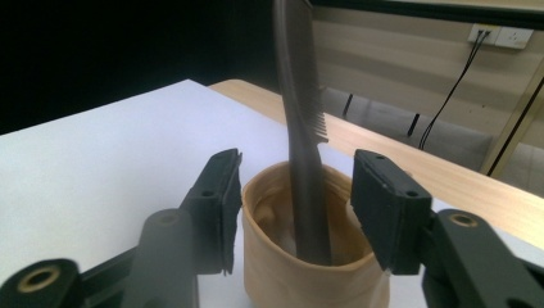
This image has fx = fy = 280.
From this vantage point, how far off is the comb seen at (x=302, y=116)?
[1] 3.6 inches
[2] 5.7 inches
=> 2
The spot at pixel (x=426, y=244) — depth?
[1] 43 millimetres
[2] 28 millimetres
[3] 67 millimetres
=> 3
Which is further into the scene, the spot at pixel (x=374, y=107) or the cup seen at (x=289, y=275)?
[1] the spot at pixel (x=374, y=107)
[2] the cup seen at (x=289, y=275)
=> 1
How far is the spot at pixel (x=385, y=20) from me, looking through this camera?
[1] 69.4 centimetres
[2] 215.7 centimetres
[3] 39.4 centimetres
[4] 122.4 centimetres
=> 4
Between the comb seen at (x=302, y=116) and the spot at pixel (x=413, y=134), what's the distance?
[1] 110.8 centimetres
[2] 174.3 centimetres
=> 2
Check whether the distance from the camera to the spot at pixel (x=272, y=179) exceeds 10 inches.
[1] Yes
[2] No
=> 2
